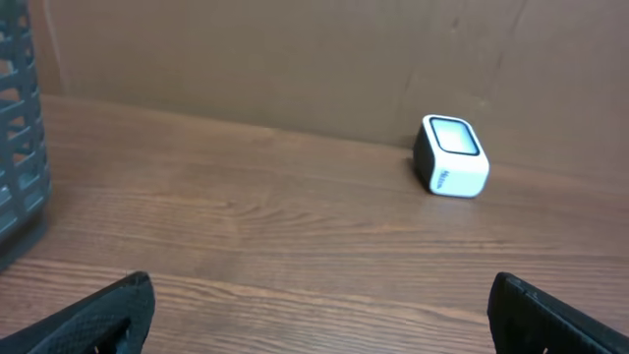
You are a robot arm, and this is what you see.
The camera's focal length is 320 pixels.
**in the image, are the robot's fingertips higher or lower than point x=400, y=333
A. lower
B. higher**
B

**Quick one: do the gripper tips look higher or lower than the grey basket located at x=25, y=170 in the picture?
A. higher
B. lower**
B

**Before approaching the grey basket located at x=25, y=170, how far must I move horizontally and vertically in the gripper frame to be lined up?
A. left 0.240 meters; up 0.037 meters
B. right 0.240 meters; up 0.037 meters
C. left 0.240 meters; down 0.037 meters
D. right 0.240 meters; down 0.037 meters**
C

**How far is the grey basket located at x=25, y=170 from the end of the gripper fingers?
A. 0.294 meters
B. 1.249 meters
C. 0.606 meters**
A

